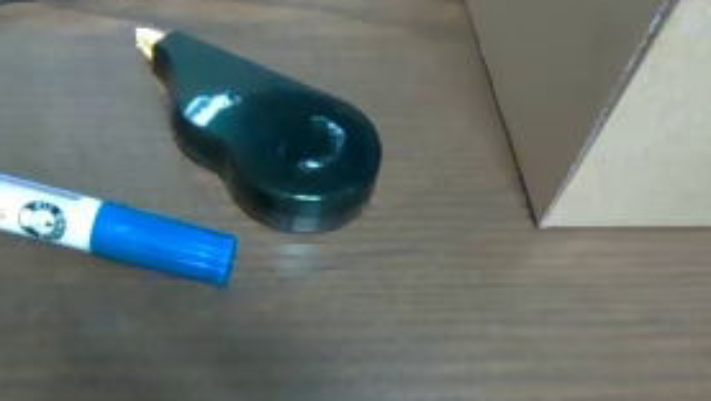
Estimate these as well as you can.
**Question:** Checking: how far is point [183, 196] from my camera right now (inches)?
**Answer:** 10.0 inches

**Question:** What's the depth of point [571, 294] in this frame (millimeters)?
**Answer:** 257 millimeters

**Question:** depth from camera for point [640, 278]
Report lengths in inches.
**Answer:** 10.4 inches

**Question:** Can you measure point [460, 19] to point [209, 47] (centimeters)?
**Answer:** 10.4 centimeters

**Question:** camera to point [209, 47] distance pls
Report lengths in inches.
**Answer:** 10.9 inches

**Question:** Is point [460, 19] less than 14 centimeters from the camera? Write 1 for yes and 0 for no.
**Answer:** 0

